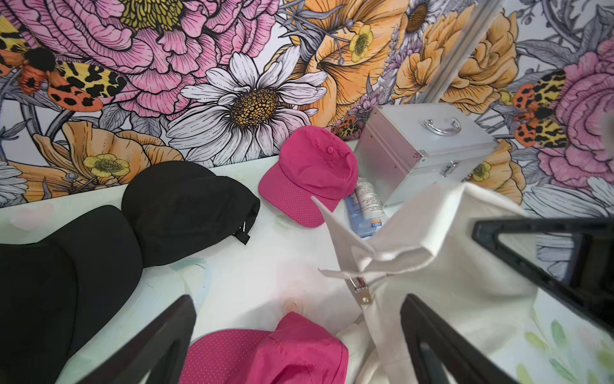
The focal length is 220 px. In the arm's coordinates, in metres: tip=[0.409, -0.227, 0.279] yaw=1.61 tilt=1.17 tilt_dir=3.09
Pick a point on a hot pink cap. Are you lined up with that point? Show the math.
Hot pink cap: at (266, 355)
Going straight down, the gripper lands at: (266, 352)
Offset right in the image ~ 0.001 m
Offset up in the image ~ -0.004 m
Image right, in the arm's axes = (cos(yaw), sin(yaw)) = (cos(1.61), sin(1.61)) = (-0.039, 0.999)
Image up, in the arm's axes = (-sin(yaw), cos(yaw)) = (-0.999, -0.039)
Move = offset right * image right + offset up * image up = 0.001 * (-0.039, 0.999) + (-0.004) * (-0.999, -0.039) = (0.004, 0.001) m
New position = tip + move = (0.409, -0.227) + (0.004, 0.001) = (0.413, -0.226) m
Distance to move = sqrt(0.004**2 + 0.001**2) = 0.004 m
Lined up (within 0.02 m)? 0.004 < 0.02, so yes
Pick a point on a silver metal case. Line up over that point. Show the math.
Silver metal case: at (424, 146)
Going straight down, the gripper lands at: (266, 352)
Offset right in the image ~ 0.268 m
Offset up in the image ~ 0.295 m
Image right, in the arm's axes = (cos(yaw), sin(yaw)) = (cos(1.61), sin(1.61)) = (-0.039, 0.999)
Image up, in the arm's axes = (-sin(yaw), cos(yaw)) = (-0.999, -0.039)
Move = offset right * image right + offset up * image up = 0.268 * (-0.039, 0.999) + 0.295 * (-0.999, -0.039) = (-0.305, 0.256) m
New position = tip + move = (0.409, -0.227) + (-0.305, 0.256) = (0.104, 0.029) m
Distance to move = sqrt((-0.305)**2 + 0.256**2) = 0.398 m
Lined up before the move (within 0.02 m)? 0.398 >= 0.02, so no
